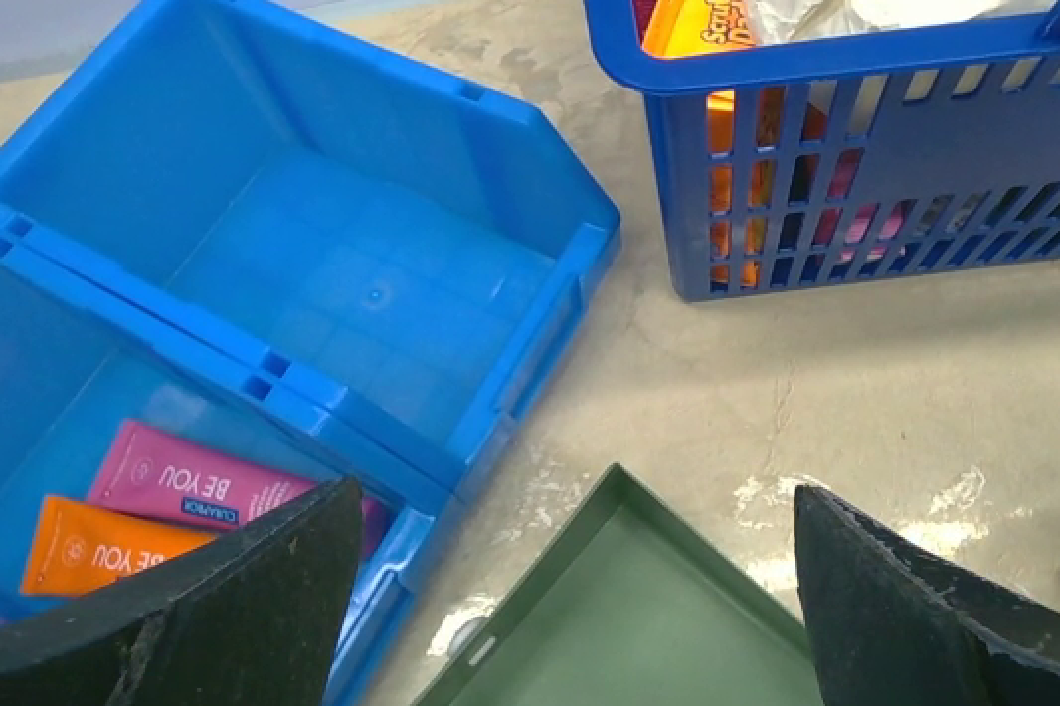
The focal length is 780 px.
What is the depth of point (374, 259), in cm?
42.8
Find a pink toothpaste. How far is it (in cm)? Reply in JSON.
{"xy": [156, 474], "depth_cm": 37.1}
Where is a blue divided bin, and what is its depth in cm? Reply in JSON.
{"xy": [368, 225], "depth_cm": 43.6}
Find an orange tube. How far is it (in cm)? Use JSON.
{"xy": [84, 547], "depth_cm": 35.8}
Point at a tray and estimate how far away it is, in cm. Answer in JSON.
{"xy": [633, 703], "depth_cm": 34.0}
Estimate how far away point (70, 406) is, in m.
0.402
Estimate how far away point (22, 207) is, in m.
0.338
